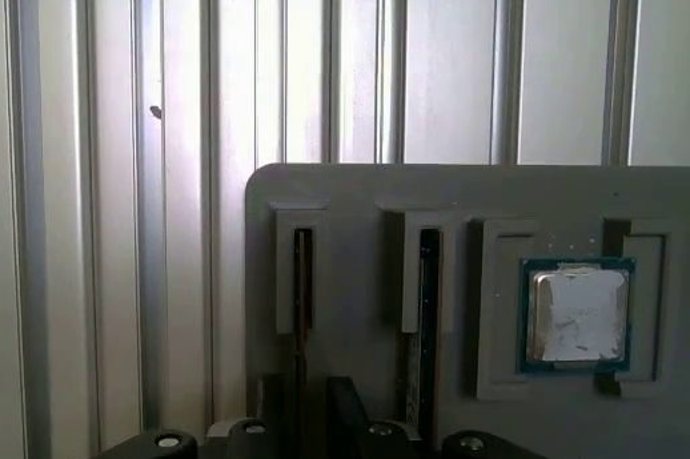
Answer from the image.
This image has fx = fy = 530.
How about the square processor chip, does it exceed 0.05 meters across?
Answer: No.
